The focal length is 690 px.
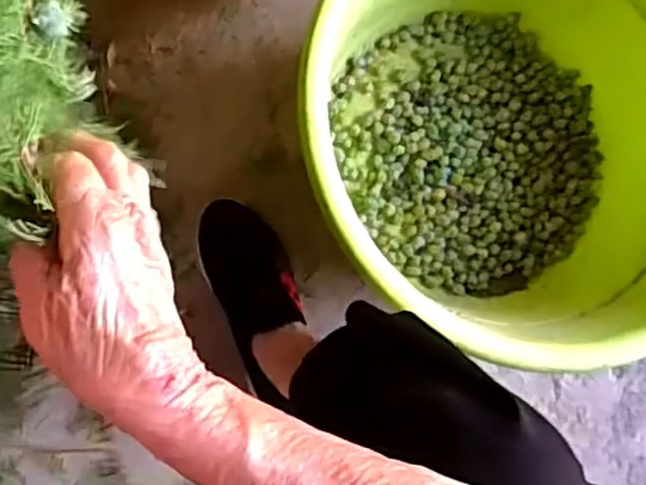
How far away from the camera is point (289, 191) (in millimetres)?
778

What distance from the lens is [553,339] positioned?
690 mm

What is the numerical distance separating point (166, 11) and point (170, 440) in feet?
2.00

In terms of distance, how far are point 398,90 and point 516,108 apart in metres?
0.14

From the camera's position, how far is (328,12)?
0.61 metres

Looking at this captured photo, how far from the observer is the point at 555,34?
836mm

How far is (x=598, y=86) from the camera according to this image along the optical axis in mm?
843

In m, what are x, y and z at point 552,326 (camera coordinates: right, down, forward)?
(0.214, 0.080, 0.718)

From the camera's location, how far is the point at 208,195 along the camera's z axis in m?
0.76

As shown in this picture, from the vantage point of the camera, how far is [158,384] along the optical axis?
259mm

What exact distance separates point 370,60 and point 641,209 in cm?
32.7

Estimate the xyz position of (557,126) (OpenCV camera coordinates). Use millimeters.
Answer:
(260, -135, 846)

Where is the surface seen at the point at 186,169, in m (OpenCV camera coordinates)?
(-0.153, -0.082, 0.752)

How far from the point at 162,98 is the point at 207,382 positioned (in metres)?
0.54

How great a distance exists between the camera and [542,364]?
25.40 inches

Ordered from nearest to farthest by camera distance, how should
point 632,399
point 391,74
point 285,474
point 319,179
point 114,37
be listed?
point 285,474 < point 319,179 < point 114,37 < point 391,74 < point 632,399

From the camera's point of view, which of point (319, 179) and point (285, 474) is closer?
point (285, 474)

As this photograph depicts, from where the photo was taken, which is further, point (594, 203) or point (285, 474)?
point (594, 203)

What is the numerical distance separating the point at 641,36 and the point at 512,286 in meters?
0.29

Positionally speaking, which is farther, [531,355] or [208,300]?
[208,300]

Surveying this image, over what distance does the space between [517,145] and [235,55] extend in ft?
1.10

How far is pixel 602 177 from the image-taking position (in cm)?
84.9

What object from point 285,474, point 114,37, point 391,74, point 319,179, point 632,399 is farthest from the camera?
point 632,399
